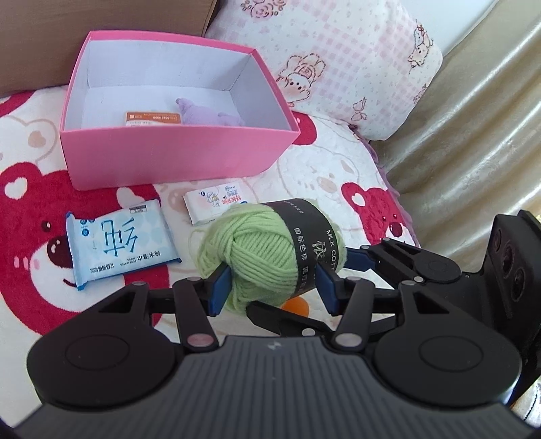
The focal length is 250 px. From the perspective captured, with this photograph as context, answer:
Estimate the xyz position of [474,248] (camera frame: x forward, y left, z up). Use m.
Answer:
(0.600, -0.634, -0.121)

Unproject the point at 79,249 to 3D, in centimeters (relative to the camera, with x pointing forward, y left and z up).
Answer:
(19.6, 19.3, -3.9)

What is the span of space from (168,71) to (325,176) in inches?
13.68

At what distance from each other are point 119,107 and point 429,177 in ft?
3.06

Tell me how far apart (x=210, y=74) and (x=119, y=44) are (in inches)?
7.02

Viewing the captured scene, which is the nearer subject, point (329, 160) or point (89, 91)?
point (89, 91)

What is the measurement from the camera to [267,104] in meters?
0.37

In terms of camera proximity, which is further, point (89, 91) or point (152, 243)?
point (89, 91)

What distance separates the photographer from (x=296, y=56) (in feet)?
1.40

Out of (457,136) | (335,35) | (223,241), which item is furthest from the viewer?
(457,136)

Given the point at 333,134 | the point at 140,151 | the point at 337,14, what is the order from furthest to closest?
the point at 333,134 → the point at 337,14 → the point at 140,151

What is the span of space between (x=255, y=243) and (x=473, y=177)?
31.86 inches

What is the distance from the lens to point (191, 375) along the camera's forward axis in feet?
0.16

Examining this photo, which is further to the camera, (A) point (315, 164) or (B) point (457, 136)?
(B) point (457, 136)

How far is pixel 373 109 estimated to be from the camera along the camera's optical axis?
0.61 meters

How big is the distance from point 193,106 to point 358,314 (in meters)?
0.36

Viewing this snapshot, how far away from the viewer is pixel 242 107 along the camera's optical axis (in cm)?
42.2

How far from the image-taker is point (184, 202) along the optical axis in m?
0.31

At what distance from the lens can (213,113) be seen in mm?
360

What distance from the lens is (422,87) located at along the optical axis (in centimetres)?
59.2

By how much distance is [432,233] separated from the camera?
72.4 centimetres

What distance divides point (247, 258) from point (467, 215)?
798mm

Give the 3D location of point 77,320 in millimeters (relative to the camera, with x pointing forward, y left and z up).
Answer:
(56, 62, -35)
